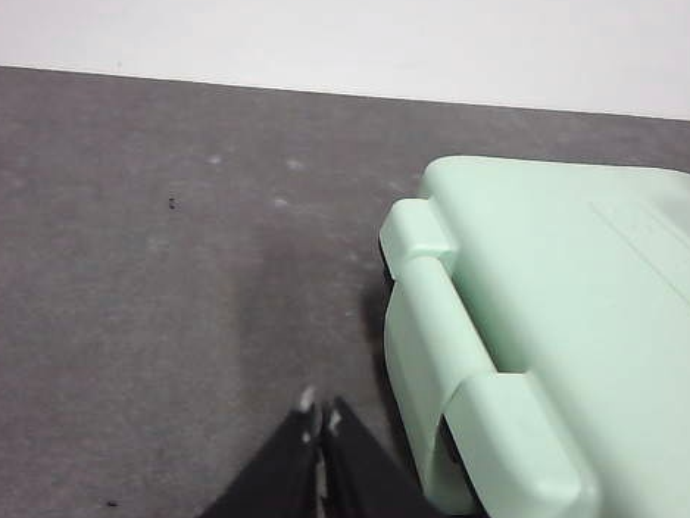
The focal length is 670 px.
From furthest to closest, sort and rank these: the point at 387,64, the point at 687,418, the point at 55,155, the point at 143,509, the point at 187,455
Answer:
the point at 387,64
the point at 55,155
the point at 187,455
the point at 143,509
the point at 687,418

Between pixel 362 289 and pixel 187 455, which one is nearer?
pixel 187 455

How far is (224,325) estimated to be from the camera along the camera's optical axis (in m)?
0.341

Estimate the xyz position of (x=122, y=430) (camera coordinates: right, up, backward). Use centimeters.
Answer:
(-9.1, -7.1, -27.2)

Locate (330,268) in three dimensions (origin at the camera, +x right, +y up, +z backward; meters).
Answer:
(-0.009, -0.006, -0.404)

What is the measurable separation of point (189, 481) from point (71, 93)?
0.457 meters

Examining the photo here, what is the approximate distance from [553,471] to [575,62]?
651mm

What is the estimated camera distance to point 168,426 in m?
0.278

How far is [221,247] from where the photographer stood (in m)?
0.406

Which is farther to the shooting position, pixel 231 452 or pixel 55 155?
pixel 55 155

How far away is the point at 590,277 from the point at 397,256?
0.257 feet

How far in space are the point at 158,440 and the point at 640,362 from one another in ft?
0.600

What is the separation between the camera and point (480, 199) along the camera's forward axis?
0.309m

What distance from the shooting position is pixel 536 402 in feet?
0.668

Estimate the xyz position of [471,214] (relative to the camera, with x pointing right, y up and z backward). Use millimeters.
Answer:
(56, 20, -296)

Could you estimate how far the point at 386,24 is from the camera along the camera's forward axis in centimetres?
68.3

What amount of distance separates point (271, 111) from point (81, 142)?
0.612ft

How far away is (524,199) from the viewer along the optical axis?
1.033 ft

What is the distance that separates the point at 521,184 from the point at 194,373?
0.591ft

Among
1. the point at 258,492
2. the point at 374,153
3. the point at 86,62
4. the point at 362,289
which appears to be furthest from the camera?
the point at 86,62

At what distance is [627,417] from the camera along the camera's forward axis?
192 millimetres

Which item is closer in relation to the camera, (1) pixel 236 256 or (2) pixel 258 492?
(2) pixel 258 492

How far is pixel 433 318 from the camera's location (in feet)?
0.824
